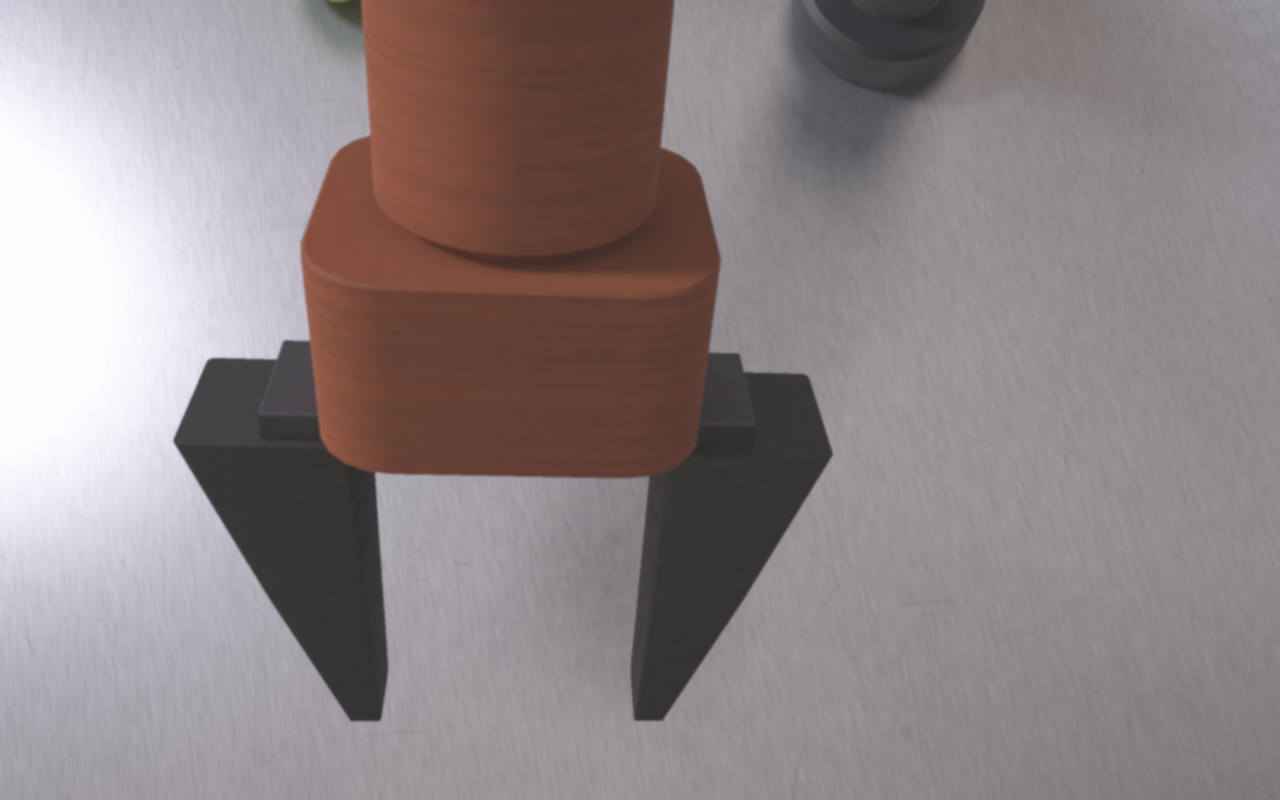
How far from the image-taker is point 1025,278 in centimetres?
60.0

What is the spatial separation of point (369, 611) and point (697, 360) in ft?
0.308

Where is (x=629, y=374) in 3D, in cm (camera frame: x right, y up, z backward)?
(-0.2, 0.4, -17.6)

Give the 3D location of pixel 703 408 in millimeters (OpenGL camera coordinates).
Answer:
(12, -2, -207)

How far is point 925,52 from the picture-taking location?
23.38 inches

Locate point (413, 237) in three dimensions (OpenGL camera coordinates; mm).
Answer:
(-35, 25, -176)

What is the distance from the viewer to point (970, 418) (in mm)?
583

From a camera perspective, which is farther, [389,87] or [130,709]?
[130,709]

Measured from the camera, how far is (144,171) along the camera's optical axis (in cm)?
61.8

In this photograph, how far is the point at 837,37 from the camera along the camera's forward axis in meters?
0.596

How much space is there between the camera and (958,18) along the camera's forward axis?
0.596 meters

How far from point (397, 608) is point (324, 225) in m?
0.414

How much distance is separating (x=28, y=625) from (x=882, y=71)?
1.702 ft

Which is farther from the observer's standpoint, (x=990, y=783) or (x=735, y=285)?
(x=735, y=285)

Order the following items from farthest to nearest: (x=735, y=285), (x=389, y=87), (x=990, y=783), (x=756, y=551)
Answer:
(x=735, y=285) → (x=990, y=783) → (x=756, y=551) → (x=389, y=87)

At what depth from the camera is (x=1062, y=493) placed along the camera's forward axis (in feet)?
1.883

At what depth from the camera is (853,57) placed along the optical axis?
0.601 metres

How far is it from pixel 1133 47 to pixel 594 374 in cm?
56.7

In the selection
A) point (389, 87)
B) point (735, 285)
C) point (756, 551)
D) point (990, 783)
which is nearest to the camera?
point (389, 87)

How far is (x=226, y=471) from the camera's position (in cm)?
20.1

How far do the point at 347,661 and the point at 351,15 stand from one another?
493 mm

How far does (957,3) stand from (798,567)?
1.004 ft
